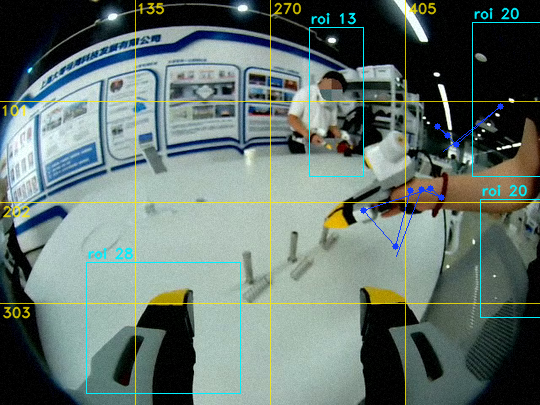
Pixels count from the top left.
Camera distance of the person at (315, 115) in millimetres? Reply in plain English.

Looks like 1443 millimetres.

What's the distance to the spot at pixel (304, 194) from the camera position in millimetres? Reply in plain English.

Depth: 601 millimetres.

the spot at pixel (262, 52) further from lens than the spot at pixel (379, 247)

Yes

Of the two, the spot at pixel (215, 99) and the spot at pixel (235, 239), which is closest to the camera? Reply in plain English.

The spot at pixel (235, 239) is the nearer one.

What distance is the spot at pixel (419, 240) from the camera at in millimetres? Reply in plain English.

Maybe 334 millimetres.

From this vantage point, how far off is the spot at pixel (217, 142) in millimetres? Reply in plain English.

Depth: 2126 millimetres.

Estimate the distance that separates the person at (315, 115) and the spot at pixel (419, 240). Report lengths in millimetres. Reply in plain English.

Approximately 1439 millimetres.

